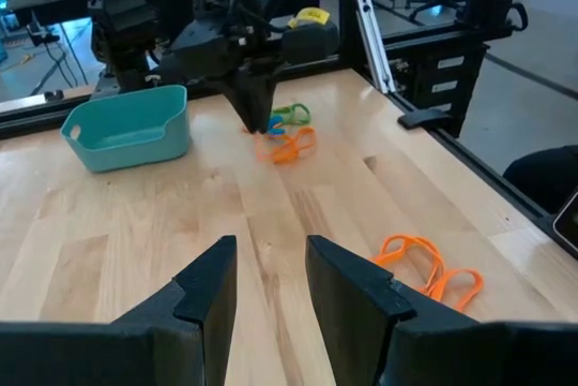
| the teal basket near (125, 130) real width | 14.1 centimetres |
